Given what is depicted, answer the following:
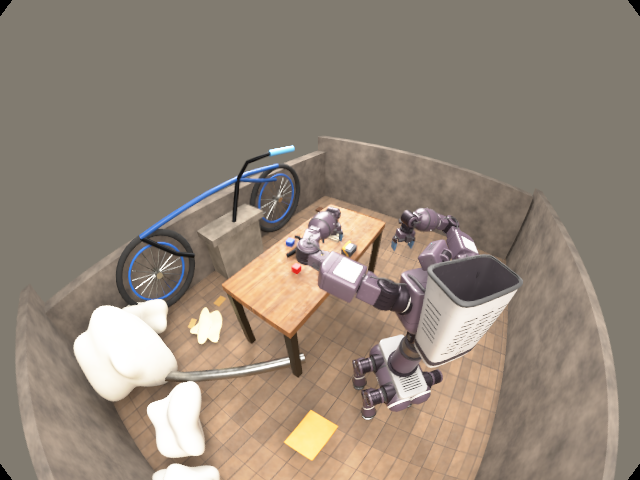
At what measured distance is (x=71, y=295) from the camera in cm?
118.4

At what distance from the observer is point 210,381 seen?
160.2 centimetres

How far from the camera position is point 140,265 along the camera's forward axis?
1808 millimetres

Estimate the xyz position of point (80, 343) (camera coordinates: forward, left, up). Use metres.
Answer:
(0.897, 1.653, -0.715)

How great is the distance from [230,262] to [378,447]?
230.2 cm

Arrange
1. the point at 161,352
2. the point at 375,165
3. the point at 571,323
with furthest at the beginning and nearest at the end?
1. the point at 375,165
2. the point at 161,352
3. the point at 571,323

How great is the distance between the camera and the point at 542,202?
6.311 feet

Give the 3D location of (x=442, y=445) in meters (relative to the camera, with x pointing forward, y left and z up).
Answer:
(1.132, -0.937, -1.572)

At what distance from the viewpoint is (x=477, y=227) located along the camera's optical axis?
2.948 meters

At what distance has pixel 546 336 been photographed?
1.110 metres

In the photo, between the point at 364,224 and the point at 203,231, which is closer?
the point at 364,224

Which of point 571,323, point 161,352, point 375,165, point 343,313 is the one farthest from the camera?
point 375,165

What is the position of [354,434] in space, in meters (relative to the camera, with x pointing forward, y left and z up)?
(1.308, -0.255, -1.435)

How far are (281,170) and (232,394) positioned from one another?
272.8 centimetres

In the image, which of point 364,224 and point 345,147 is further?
point 345,147

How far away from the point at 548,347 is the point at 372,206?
3.280m

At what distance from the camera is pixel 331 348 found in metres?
1.940

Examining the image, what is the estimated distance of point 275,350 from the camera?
191.0 centimetres

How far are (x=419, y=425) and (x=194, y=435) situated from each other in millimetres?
1605

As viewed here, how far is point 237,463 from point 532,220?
13.036 feet

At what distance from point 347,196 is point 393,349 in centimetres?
312.6

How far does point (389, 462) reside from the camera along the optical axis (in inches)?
43.11

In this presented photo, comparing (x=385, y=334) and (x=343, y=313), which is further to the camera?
(x=343, y=313)
